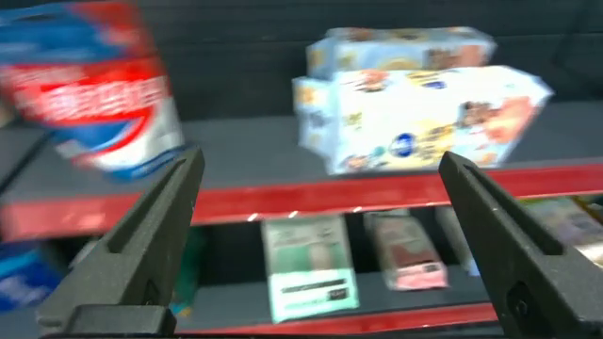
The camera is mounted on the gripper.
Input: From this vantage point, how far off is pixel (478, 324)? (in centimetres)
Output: 68.0 cm
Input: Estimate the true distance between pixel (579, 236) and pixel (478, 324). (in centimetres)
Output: 34.3 cm
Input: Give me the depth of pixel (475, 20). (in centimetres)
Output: 54.2 cm
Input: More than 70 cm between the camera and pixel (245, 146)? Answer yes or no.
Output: no
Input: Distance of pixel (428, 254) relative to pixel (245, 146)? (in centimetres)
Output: 49.2 cm
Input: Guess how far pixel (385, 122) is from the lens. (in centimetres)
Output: 30.5 cm
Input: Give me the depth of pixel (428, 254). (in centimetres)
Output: 67.4 cm
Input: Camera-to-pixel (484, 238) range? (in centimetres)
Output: 9.8 cm
